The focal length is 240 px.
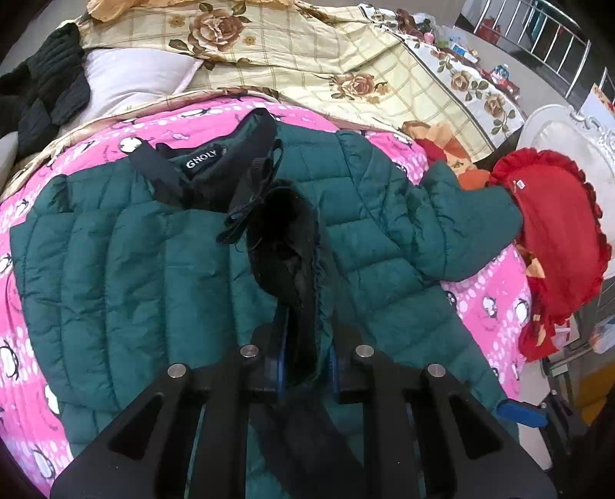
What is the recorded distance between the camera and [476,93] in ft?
1.531

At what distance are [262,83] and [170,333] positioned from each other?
0.778 metres

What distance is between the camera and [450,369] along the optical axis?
19.6 centimetres

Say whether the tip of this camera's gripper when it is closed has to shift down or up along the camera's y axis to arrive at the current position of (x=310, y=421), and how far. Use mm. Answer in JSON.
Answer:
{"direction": "down", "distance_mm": 101}

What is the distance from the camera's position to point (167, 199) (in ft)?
0.597

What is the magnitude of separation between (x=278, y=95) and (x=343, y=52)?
63.4cm

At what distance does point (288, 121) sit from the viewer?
1.031 feet

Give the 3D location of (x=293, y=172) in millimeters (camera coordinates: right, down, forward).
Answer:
(-12, -83, 239)

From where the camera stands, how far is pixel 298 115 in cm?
33.6

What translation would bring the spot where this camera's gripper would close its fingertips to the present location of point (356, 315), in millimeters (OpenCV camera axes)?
(51, 28, 91)

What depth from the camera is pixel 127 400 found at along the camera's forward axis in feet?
0.338

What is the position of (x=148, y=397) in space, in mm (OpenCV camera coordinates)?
(-48, 45, 51)

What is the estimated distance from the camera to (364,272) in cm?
24.5

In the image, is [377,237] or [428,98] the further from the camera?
[428,98]

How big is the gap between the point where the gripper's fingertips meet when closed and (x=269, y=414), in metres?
0.097

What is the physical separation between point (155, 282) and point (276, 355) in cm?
11.3

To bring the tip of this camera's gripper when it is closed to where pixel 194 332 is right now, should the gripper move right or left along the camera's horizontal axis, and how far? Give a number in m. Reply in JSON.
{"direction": "left", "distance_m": 0.075}

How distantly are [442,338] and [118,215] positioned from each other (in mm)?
348

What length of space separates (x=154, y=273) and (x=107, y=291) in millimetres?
42

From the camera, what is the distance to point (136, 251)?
142mm

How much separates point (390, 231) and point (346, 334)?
0.198 meters

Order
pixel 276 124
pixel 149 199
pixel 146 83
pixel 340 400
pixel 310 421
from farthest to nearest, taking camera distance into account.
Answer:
pixel 146 83 → pixel 276 124 → pixel 149 199 → pixel 310 421 → pixel 340 400

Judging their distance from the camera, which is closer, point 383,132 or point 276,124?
point 276,124

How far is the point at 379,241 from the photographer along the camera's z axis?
25.7 centimetres

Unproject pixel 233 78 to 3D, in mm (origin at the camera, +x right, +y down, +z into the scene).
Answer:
(-225, -553, 584)

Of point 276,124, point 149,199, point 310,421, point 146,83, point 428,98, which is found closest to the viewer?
point 310,421

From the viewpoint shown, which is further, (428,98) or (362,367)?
(428,98)
